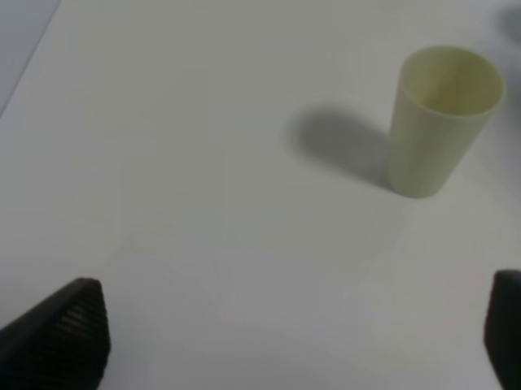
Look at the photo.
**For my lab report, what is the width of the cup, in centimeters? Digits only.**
5.8

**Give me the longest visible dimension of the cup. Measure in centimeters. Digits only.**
10.8

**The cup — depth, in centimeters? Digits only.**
30.0

